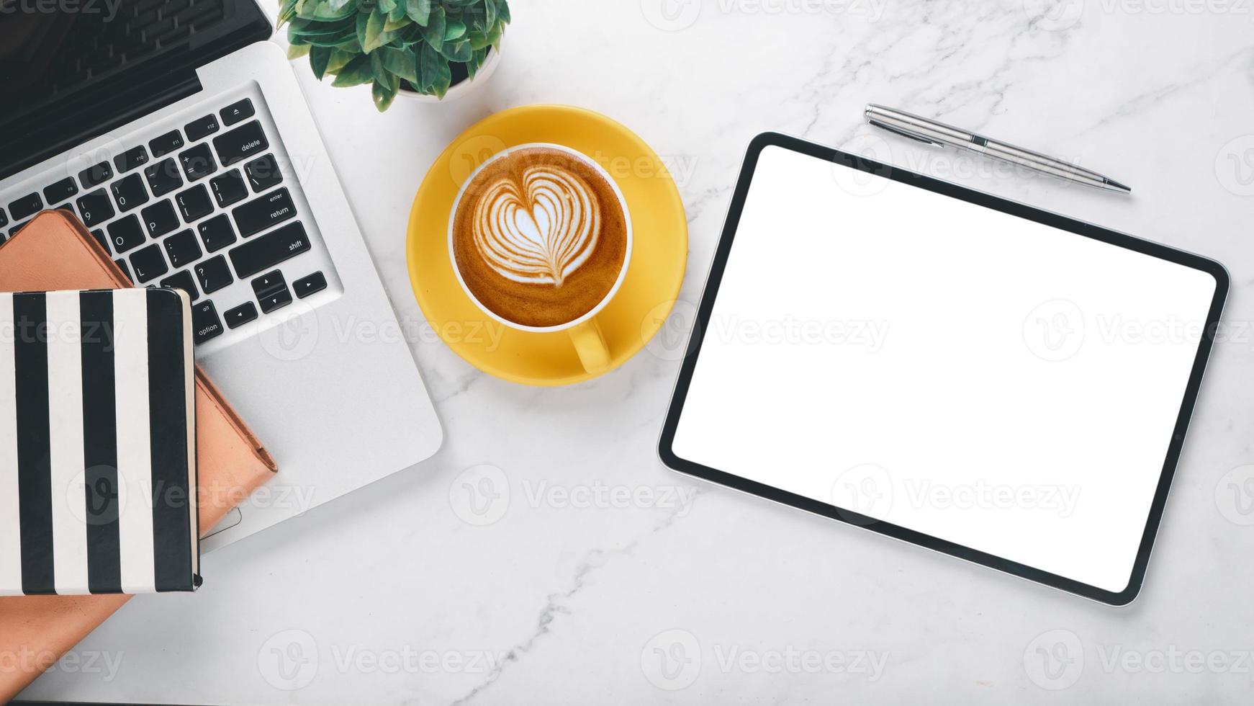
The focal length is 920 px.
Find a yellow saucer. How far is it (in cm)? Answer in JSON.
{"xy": [635, 289], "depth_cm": 46.8}
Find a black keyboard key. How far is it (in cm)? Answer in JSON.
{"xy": [270, 250], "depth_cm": 44.7}
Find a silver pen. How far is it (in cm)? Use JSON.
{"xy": [982, 145], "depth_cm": 47.9}
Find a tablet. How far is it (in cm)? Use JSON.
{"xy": [946, 369], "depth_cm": 47.3}
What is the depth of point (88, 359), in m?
0.42
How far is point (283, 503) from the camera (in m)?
0.46
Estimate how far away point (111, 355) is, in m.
0.42
